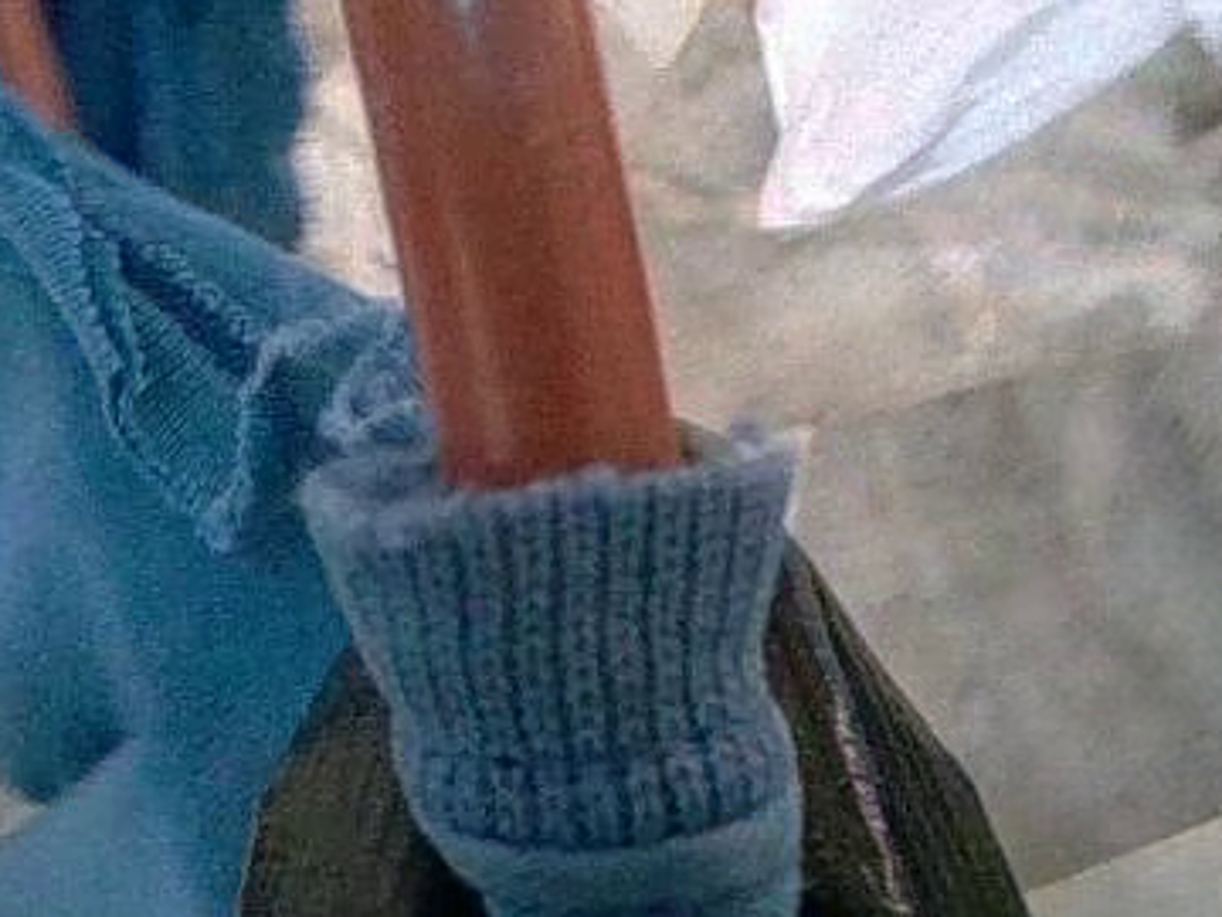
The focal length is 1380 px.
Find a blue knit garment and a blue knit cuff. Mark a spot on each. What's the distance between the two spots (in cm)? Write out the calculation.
Blue knit garment: at (100, 382), depth ~ 11.0 cm
Blue knit cuff: at (561, 630), depth ~ 5.8 cm
Difference in the image plane ~ 3.5 cm
Depth difference = 11.0 - 5.8 = 5.2 cm
Straight-line distance = sqrt(difference in the image plane**2 + depth difference**2) = sqrt(3.5**2 + 5.2**2) = 6.3 cm
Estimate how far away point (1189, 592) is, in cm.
87.3
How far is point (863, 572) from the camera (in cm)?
82.3
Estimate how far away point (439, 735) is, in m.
0.061
